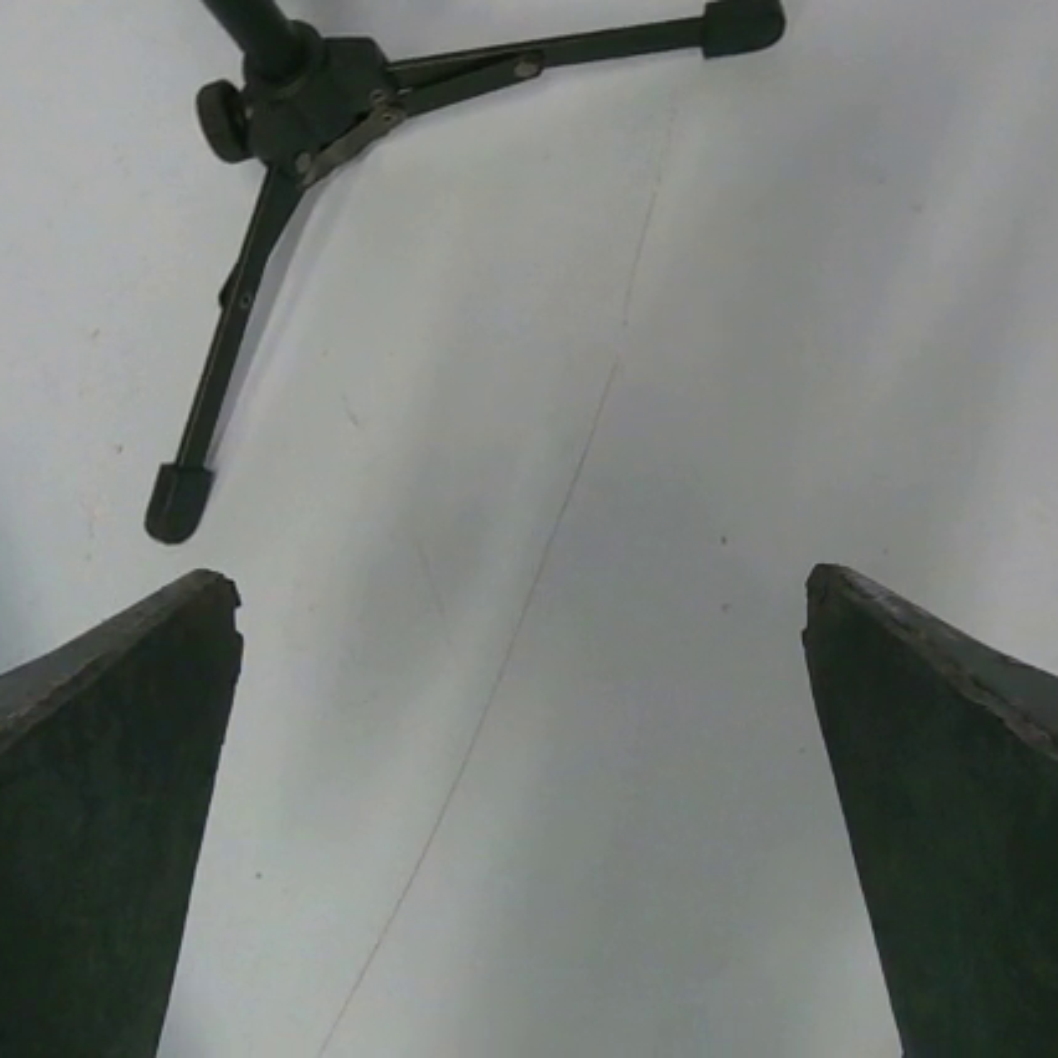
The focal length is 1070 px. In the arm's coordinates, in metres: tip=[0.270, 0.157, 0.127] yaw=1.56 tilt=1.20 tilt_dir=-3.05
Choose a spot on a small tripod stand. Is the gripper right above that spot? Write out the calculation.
Small tripod stand: at (326, 95)
Where the gripper would land: (649, 675)
Error right in the image ≈ -0.071 m
Error up in the image ≈ 0.145 m
Image right, in the arm's axes = (cos(yaw), sin(yaw)) = (cos(1.56), sin(1.56)) = (0.011, 1.000)
Image up, in the arm's axes = (-sin(yaw), cos(yaw)) = (-1.000, 0.011)
Move = error right × image right + error up × image up = -0.071 × (0.011, 1.000) + 0.145 × (-1.000, 0.011) = (-0.146, -0.069) m
New position = tip + move = (0.270, 0.157) + (-0.146, -0.069) = (0.124, 0.088) m
Distance to move = √((-0.146)² + (-0.069)²) = 0.161 m
Lined up (within 0.02 m)? 0.161 ≥ 0.02, so no
